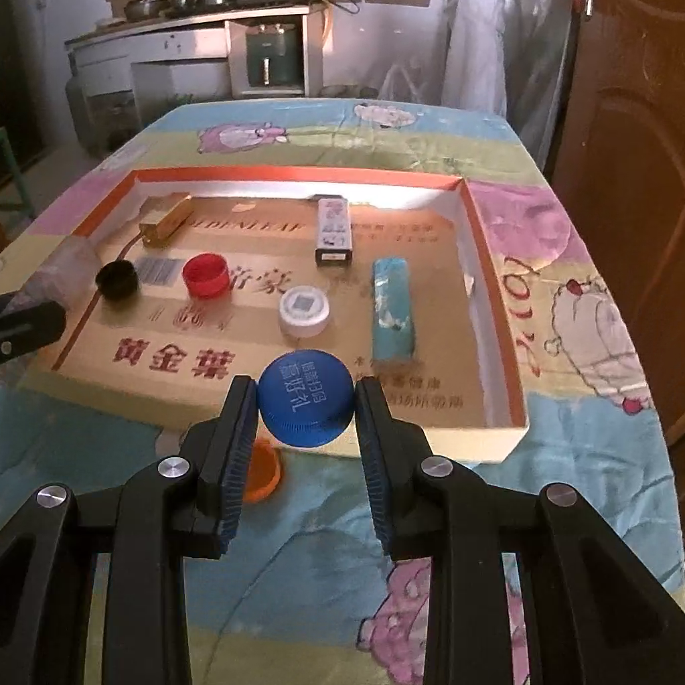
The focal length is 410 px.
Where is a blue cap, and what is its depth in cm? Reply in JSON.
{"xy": [307, 389], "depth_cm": 11.7}
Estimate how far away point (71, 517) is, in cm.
6.2
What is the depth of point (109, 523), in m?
0.064
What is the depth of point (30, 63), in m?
2.044
